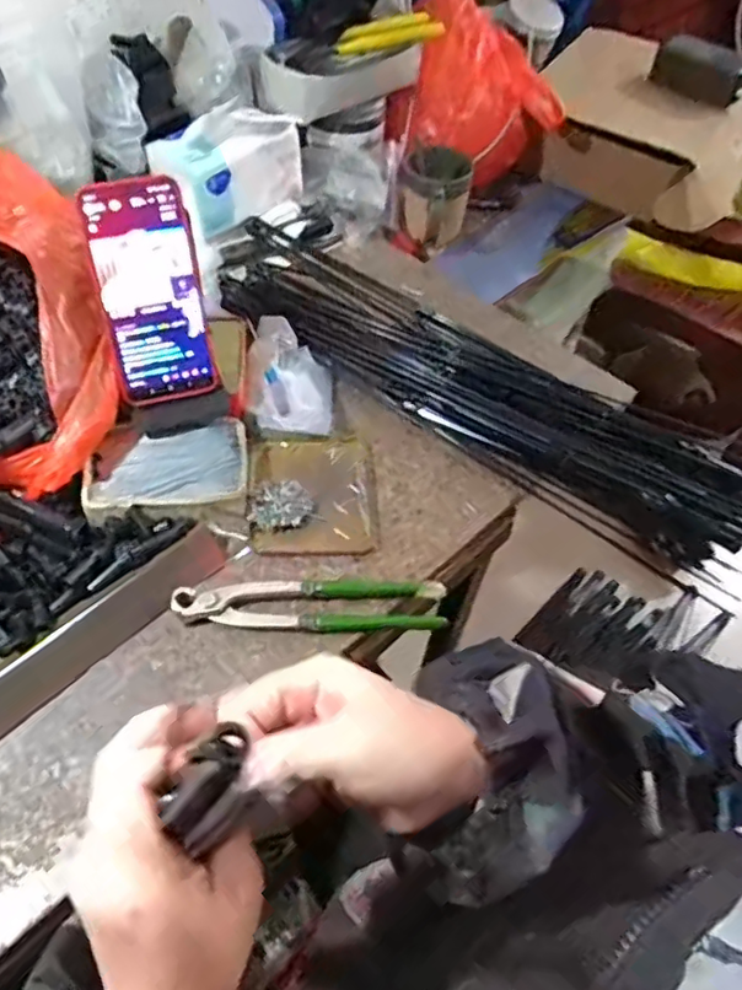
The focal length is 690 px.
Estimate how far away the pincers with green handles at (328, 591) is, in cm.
51.8
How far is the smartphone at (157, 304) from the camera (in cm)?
53.8
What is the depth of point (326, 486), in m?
0.576
